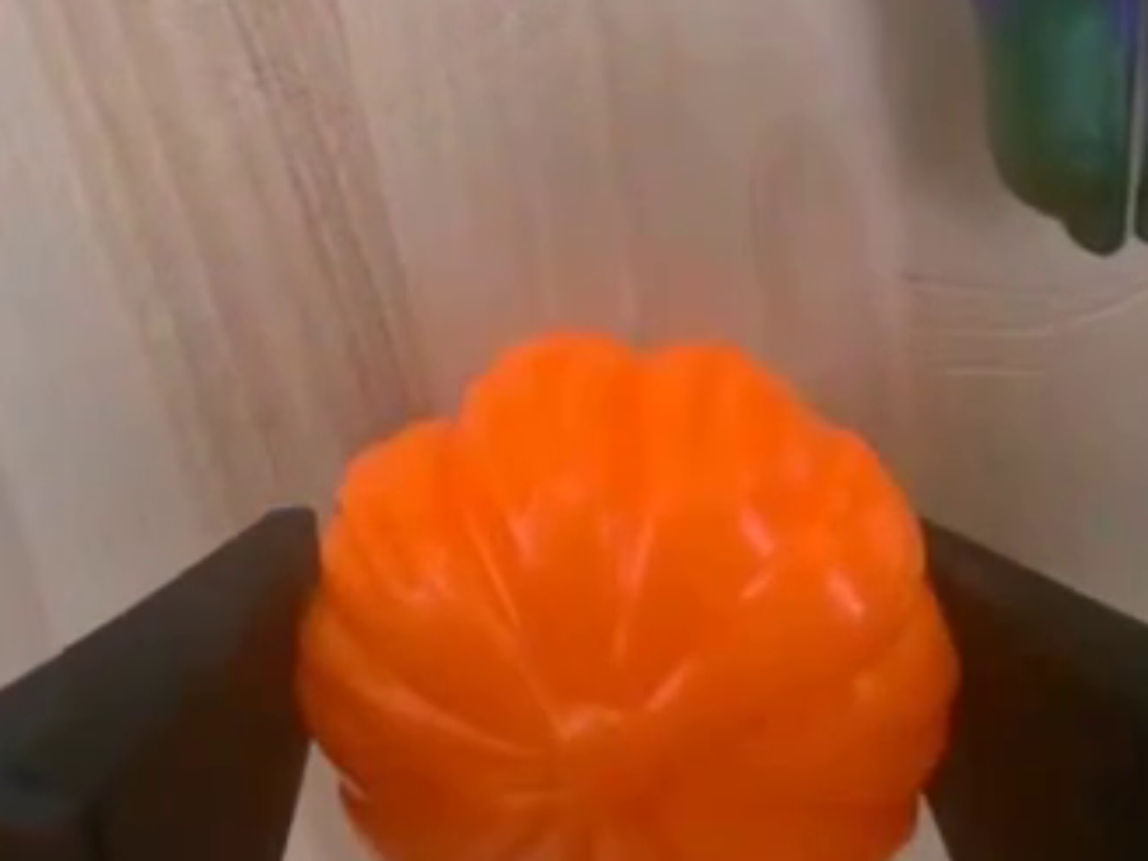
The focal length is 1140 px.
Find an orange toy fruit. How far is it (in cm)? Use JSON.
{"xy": [628, 680], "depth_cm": 7.5}
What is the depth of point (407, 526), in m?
0.082
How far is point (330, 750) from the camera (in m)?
0.082
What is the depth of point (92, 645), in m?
0.072
